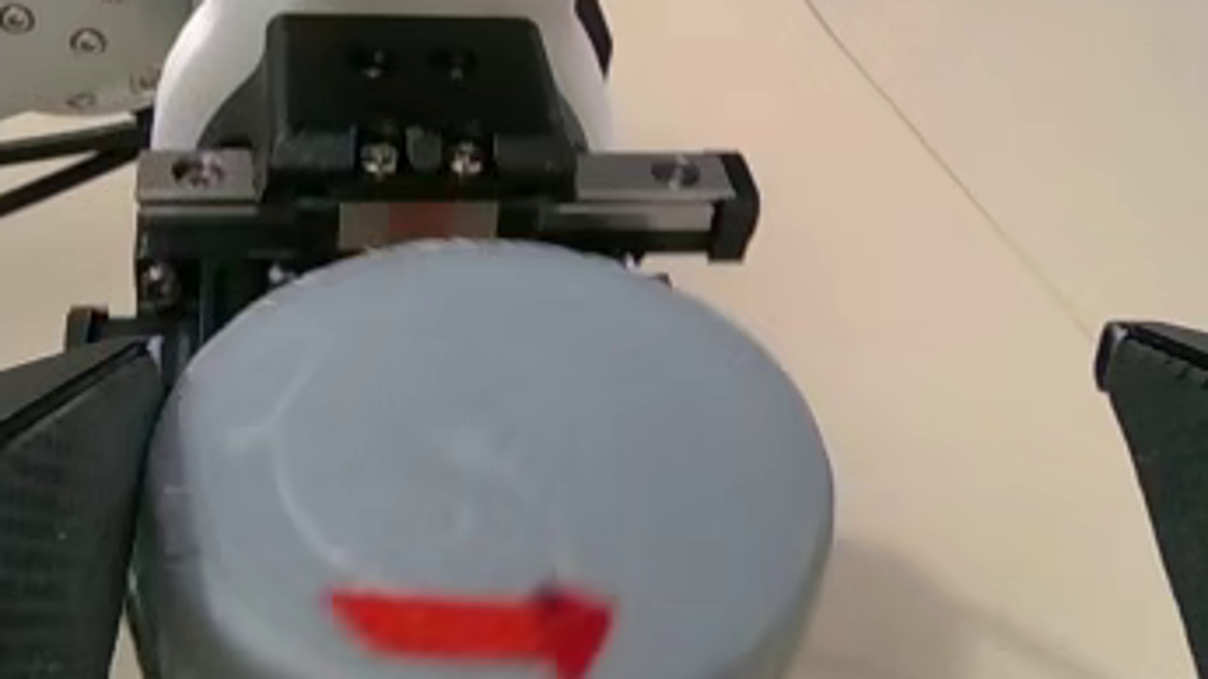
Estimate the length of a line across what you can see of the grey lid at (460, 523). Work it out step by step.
Physical span ≈ 4.6 cm
Endpoints: (148, 523), (831, 523)
Apparent span = 831 - 148 = 683 px
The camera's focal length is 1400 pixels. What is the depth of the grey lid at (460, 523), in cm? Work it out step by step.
Distance from the camera = focal length × physical span / apparent span = 1400 × 4.6 / 683 = 9.4 cm
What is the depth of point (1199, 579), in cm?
9.1
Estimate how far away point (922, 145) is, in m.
0.562
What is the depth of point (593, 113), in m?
0.199
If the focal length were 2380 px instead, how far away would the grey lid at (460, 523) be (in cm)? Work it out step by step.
Distance from the camera = focal length × physical span / apparent span = 2380 × 4.6 / 683 = 16.0 cm
